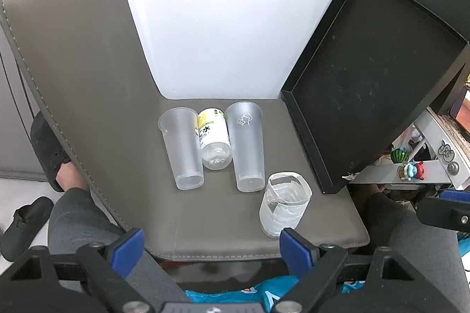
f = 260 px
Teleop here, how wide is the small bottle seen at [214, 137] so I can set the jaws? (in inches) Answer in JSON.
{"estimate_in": 2.3}
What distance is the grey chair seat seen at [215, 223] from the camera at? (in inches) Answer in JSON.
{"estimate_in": 17.7}
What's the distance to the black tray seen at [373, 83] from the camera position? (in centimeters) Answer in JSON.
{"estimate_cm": 42.3}
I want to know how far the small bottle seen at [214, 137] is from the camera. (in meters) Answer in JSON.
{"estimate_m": 0.511}
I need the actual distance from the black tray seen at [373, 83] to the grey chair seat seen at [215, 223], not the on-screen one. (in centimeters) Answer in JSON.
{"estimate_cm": 40.5}
